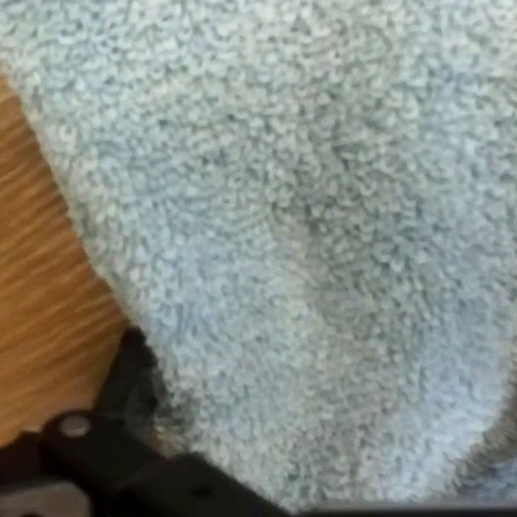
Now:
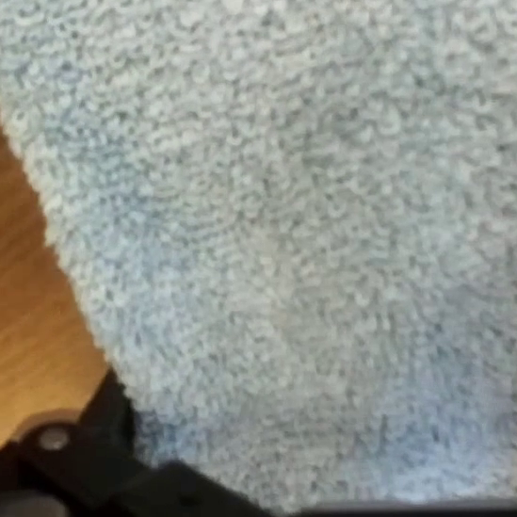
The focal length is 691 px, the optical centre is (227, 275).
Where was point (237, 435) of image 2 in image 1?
moved
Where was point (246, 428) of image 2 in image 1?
moved
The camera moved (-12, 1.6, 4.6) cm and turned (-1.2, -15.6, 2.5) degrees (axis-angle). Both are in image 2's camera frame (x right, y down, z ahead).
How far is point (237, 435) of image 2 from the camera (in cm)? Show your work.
Same point in image 1: it moved, so can't triangulate
Depth by eye: about 11.8 cm
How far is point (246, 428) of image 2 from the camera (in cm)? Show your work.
Same point in image 1: it moved, so can't triangulate
Depth by eye: about 12.1 cm
